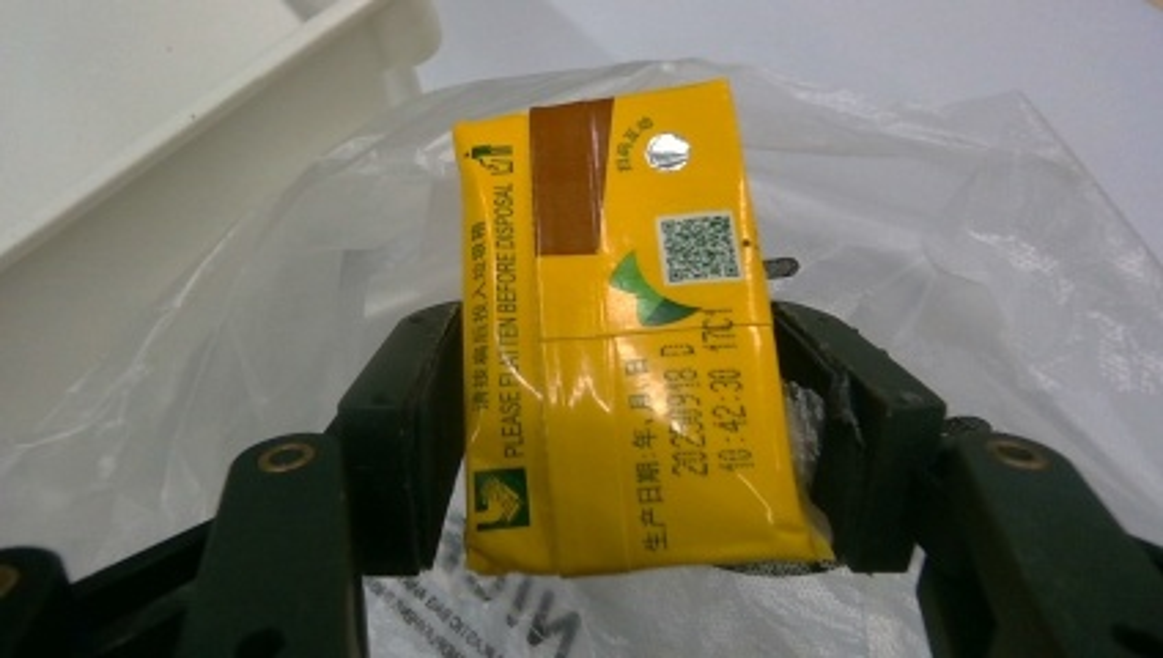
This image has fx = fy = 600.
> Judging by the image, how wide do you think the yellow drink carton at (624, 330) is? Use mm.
About 38 millimeters, judging by the image.
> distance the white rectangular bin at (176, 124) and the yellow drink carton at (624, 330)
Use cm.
About 11.4 centimeters, straight-line.
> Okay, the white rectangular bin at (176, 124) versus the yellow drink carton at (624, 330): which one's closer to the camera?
The yellow drink carton, by the look of it.
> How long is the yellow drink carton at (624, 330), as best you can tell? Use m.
Around 0.062 meters long.
